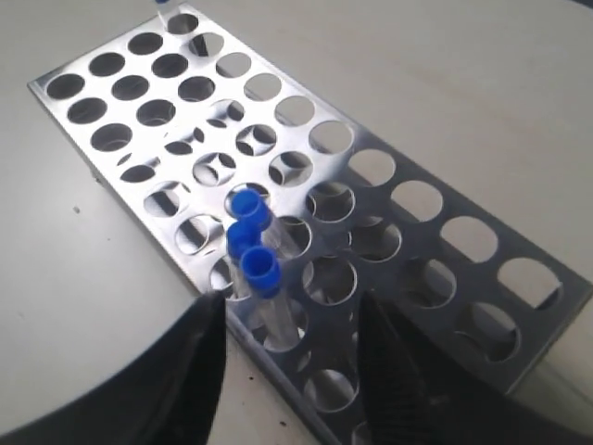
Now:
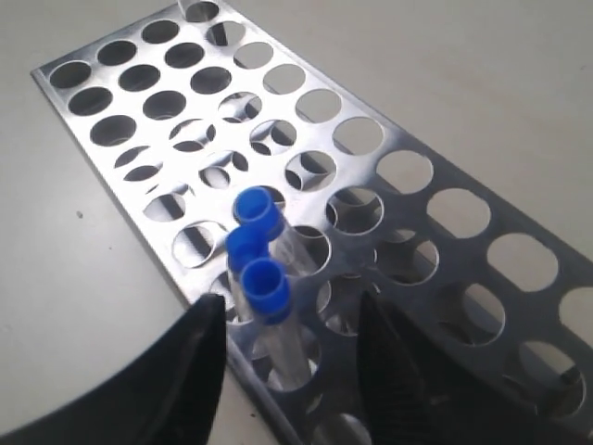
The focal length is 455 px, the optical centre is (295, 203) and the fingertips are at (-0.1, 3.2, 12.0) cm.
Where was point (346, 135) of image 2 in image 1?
[318, 132]
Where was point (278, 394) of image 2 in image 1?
[275, 354]
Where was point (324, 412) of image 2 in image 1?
[312, 368]
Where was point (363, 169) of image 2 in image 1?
[337, 166]
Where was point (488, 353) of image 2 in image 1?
[443, 313]
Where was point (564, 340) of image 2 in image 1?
[503, 300]
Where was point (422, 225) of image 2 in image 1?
[387, 212]
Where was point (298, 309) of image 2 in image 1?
[287, 285]
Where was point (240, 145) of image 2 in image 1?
[228, 147]
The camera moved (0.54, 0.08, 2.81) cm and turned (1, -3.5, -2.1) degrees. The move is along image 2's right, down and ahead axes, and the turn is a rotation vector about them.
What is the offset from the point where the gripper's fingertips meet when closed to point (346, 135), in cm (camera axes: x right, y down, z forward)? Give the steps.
Same point in image 1: (318, 132)
Lens distortion: small
With the camera's turn undone = (318, 132) rotated by (-1, 3.5, 2.1) degrees = (348, 141)
Parallax in y = 141 − 135 = 6 px, too small to triangulate
Depth ≈ 31.4 cm
Right of the camera = (x − centre x) × depth ÷ focal length = (346 − 295) × 31.4 ÷ 455 = 3.5 cm
Down from the camera = (y − centre y) × depth ÷ focal length = (135 − 203) × 31.4 ÷ 455 = -4.7 cm
Offset = (right, down, depth) − fingertips = (3.5, -4.7, 31.4) − (-0.1, 3.2, 12.0) = (3.6, -7.9, 19.4) cm
Between the fingers? no
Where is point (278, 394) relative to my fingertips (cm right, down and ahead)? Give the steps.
Same point in image 1: (275, 354)
Lens distortion: small
With the camera's turn undone = (275, 354) rotated by (-1, 3.5, 2.1) degrees = (297, 362)
Parallax in y = 362 − 394 = -32 px
Pixels from centre = 362 − 203 = 159 px
Depth = (focal length × move down − pixels from centre × move ahead) ÷ parallax = (455 × 0.08 − 159 × 2.81) ÷ (-32) = (36.4 − 446.79) ÷ (-32) = -410.39 ÷ (-32) = 12.8 cm
Right of the camera = (x − centre x) × depth ÷ focal length = (278 − 295) × 12.8 ÷ 455 = -0.5 cm
Down from the camera = (y − centre y) × depth ÷ focal length = (394 − 203) × 12.8 ÷ 455 = 5.4 cm
Offset = (right, down, depth) − fingertips = (-0.5, 5.4, 12.8) − (-0.1, 3.2, 12.0) = (-0.4, 2.2, 0.8) cm
Between the fingers? no
